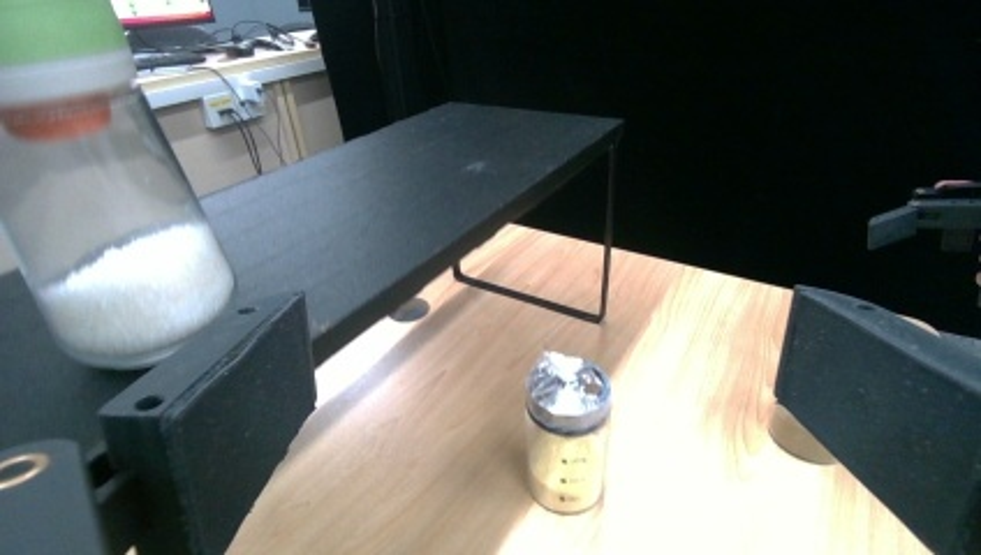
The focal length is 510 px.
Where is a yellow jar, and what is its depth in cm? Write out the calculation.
Pixel: (568, 435)
Edge pixels: (528, 433), (605, 433)
Apparent span = 605 - 528 = 77 px
Real span: about 5.2 cm
Depth = focal length * real span / apparent span = 510 * 5.2 / 77 = 34.4 cm
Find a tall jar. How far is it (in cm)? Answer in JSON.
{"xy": [112, 243], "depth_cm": 17.2}
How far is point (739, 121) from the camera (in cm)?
97.1
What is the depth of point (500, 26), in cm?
120.7
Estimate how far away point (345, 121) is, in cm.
147.7
